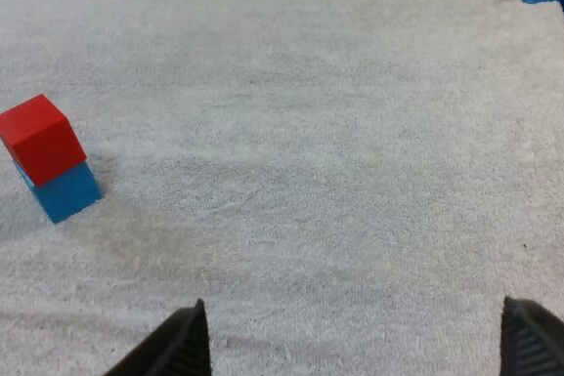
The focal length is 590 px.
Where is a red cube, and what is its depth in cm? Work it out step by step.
Location: (40, 139)
Endpoints: (20, 105), (60, 173)
Apparent size = √((60 - 20)² + (173 - 105)²) = 79 px
Actual size ≈ 5.3 cm
Depth = focal length · actual size / apparent size = 590 · 5.3 / 79 = 39.6 cm
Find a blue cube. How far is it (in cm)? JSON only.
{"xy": [72, 191], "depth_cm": 42.8}
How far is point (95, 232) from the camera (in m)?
0.422
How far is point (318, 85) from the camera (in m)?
0.534
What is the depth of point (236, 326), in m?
0.360
